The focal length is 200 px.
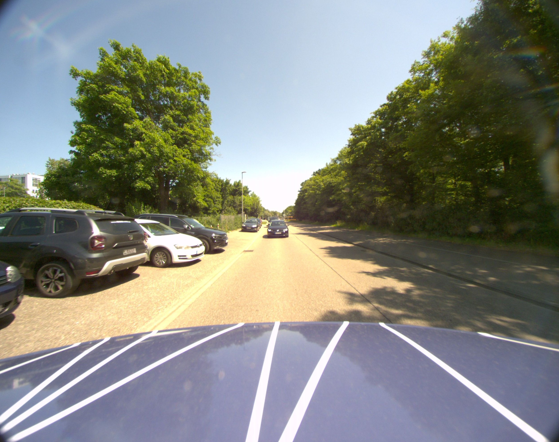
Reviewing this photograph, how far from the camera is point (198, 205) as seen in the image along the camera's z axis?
58.2 feet

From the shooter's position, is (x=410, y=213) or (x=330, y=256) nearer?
(x=330, y=256)

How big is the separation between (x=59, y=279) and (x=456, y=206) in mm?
17103

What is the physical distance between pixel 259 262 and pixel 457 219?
11.7m

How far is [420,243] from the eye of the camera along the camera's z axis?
36.7 feet

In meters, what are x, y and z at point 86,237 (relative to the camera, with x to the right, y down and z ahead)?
(-3.69, 0.32, 3.88)

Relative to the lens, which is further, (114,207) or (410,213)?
(114,207)

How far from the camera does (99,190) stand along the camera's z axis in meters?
17.2

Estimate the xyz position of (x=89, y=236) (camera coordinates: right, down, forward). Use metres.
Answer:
(-3.69, 0.31, 3.93)

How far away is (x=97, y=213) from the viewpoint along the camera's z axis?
9.98 meters

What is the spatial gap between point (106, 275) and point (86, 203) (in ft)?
64.9

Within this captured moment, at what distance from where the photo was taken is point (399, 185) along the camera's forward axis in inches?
691

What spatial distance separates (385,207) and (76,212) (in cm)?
2379

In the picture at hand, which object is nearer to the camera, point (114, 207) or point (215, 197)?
point (114, 207)

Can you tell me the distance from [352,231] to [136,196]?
65.4 feet

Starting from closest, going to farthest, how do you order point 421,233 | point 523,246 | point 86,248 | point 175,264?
point 86,248
point 175,264
point 523,246
point 421,233

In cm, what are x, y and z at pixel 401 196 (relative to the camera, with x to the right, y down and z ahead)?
(1194, -242, 1987)

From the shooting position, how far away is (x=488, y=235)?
35.3 feet

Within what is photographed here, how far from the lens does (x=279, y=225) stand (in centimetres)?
1937

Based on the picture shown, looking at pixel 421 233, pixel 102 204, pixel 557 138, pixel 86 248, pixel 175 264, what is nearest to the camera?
pixel 86 248

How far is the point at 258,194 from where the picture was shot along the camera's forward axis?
231 ft

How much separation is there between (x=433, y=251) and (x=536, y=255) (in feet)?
9.66

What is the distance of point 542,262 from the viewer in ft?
21.0
